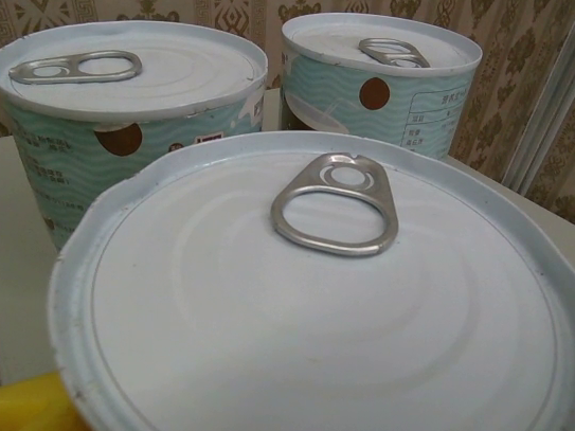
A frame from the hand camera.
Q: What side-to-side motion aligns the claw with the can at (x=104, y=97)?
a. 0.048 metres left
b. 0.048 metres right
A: a. 0.048 metres left
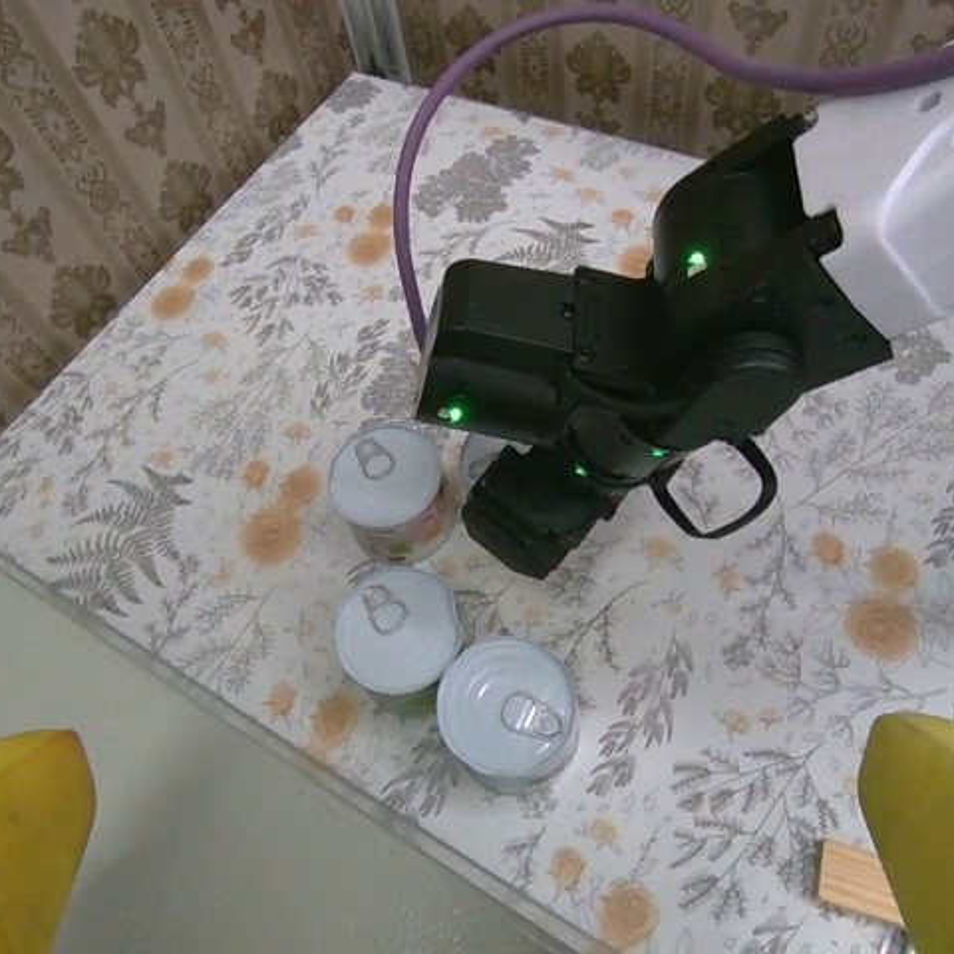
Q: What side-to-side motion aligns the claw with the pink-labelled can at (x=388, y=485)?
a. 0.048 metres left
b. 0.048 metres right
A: a. 0.048 metres left
